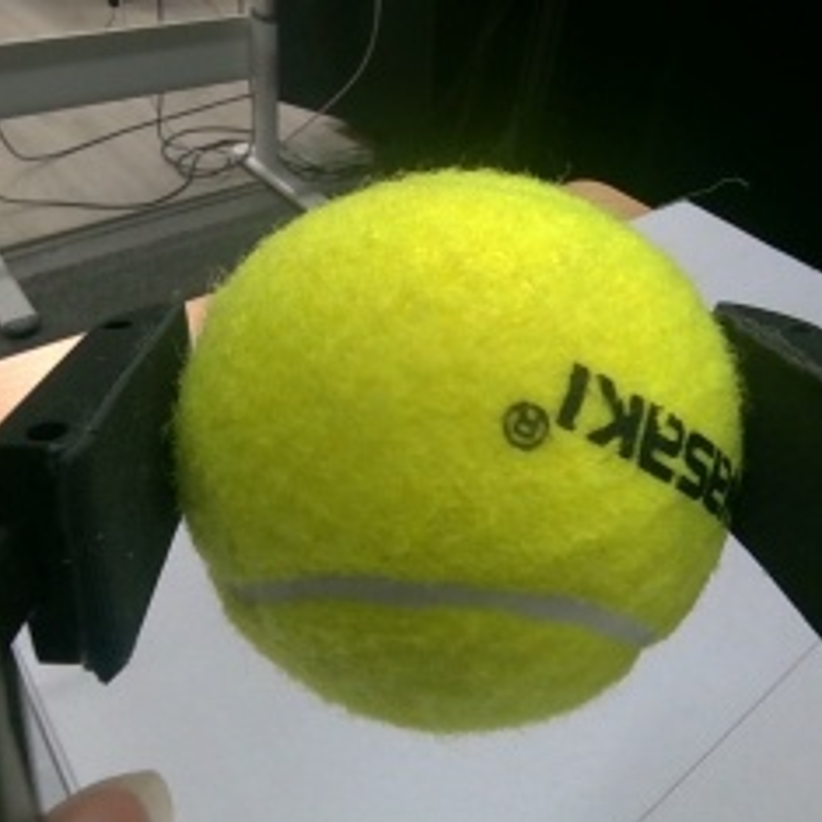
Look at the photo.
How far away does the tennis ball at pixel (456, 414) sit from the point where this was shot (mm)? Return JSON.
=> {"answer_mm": 78}
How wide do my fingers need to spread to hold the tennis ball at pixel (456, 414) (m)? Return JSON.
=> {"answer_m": 0.07}
